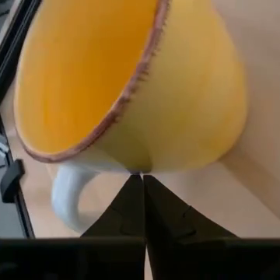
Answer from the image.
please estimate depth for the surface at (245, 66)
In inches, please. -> ~6.2 inches
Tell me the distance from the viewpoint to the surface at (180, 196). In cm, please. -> ~16.7 centimetres
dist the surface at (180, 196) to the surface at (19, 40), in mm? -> ~365 millimetres
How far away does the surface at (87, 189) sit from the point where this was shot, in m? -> ~0.228 metres
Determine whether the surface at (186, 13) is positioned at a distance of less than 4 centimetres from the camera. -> Nope
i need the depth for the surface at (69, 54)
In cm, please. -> ~12.9 centimetres
